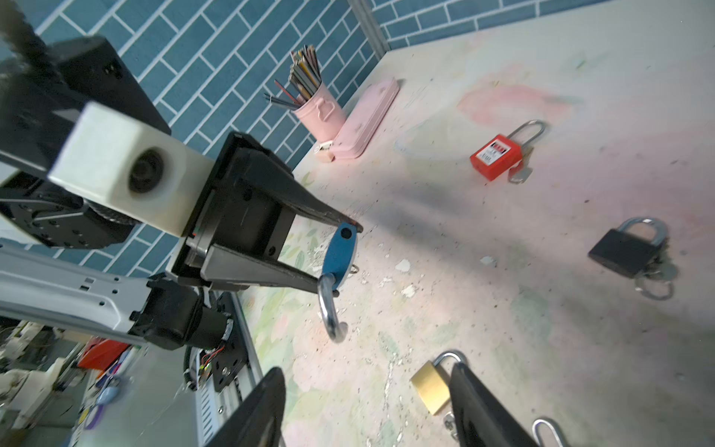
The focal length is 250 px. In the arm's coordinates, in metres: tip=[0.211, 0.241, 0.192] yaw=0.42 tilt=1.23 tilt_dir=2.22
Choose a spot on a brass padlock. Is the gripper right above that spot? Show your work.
Brass padlock: at (430, 380)
Where the gripper would land: (480, 421)
Gap right in the picture ≈ -0.034 m
Gap up in the picture ≈ 0.031 m
Picture right, in the arm's axes = (cos(yaw), sin(yaw)) = (cos(0.42), sin(0.42)) = (0.913, 0.408)
Picture up, in the arm's axes = (-sin(yaw), cos(yaw)) = (-0.408, 0.913)
Move = gap right * picture right + gap up * picture up = -0.034 * (0.913, 0.408) + 0.031 * (-0.408, 0.913) = (-0.044, 0.014) m
Goal = tip + move = (0.211, 0.241) + (-0.044, 0.014) = (0.167, 0.255) m
Length of the move = sqrt((-0.044)^2 + 0.014^2) = 0.046 m
Lined up (within 0.02 m)? 0.046 >= 0.02, so no
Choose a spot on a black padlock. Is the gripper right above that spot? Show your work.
Black padlock: at (622, 252)
Where the gripper would land: (480, 421)
Gap right in the picture ≈ 0.144 m
Gap up in the picture ≈ 0.098 m
Picture right, in the arm's axes = (cos(yaw), sin(yaw)) = (cos(0.42), sin(0.42)) = (0.913, 0.408)
Picture up, in the arm's axes = (-sin(yaw), cos(yaw)) = (-0.408, 0.913)
Move = gap right * picture right + gap up * picture up = 0.144 * (0.913, 0.408) + 0.098 * (-0.408, 0.913) = (0.091, 0.148) m
Goal = tip + move = (0.211, 0.241) + (0.091, 0.148) = (0.302, 0.389) m
Length of the move = sqrt(0.091^2 + 0.148^2) = 0.174 m
Lined up (within 0.02 m)? 0.174 >= 0.02, so no
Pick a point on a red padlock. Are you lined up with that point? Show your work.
Red padlock: at (500, 154)
Where the gripper would land: (480, 421)
Gap right in the picture ≈ 0.103 m
Gap up in the picture ≈ 0.244 m
Picture right, in the arm's axes = (cos(yaw), sin(yaw)) = (cos(0.42), sin(0.42)) = (0.913, 0.408)
Picture up, in the arm's axes = (-sin(yaw), cos(yaw)) = (-0.408, 0.913)
Move = gap right * picture right + gap up * picture up = 0.103 * (0.913, 0.408) + 0.244 * (-0.408, 0.913) = (-0.006, 0.265) m
Goal = tip + move = (0.211, 0.241) + (-0.006, 0.265) = (0.205, 0.506) m
Length of the move = sqrt((-0.006)^2 + 0.265^2) = 0.265 m
Lined up (within 0.02 m)? 0.265 >= 0.02, so no
